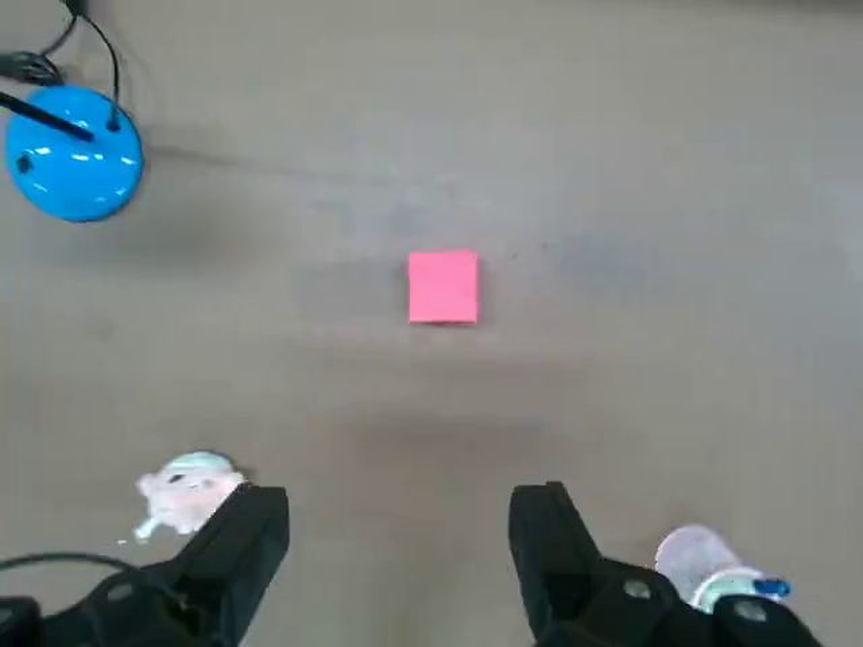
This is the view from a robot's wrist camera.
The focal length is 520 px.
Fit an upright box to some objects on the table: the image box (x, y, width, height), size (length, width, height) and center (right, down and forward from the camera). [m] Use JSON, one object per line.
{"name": "blue round lamp base", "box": [5, 86, 139, 136], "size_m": [0.128, 0.128, 0.033], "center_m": [-0.369, -0.175, 0.546]}

